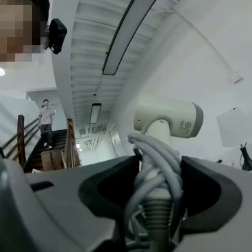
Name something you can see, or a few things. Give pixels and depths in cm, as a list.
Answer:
- hair dryer (167, 118): 13.8 cm

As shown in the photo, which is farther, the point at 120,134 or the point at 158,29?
the point at 120,134

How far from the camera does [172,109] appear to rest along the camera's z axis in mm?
135

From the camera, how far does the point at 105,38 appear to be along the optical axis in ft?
3.699

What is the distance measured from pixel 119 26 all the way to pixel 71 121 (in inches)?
88.51

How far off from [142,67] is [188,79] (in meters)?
0.842

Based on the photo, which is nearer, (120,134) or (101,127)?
(120,134)

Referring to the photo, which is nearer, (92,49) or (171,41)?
(171,41)

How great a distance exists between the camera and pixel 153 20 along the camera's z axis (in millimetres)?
905

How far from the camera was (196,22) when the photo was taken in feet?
1.803

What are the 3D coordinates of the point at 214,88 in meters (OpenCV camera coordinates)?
(0.749, -0.316, 0.628)

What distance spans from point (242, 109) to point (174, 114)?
87.4 centimetres

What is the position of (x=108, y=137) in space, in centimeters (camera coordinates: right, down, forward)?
(-61.7, 38.4, 371.4)

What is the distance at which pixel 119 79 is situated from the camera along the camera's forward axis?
75.29 inches

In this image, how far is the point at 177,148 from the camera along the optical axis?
47.26 inches

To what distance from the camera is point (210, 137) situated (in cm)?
78.4

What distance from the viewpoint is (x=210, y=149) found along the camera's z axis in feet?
2.645

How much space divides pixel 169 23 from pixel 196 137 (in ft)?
4.752
